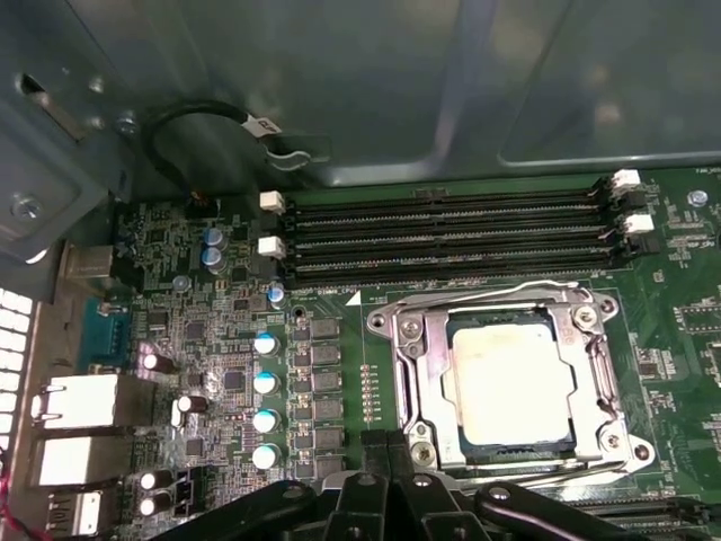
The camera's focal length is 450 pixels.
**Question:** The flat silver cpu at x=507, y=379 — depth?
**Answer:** approx. 16.6 cm

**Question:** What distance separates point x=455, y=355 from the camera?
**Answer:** approx. 17.0 cm

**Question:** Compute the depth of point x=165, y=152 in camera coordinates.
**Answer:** approx. 17.0 cm

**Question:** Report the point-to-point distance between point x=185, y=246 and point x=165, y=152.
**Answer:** approx. 4.2 cm

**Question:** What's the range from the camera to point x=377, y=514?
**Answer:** approx. 9.1 cm

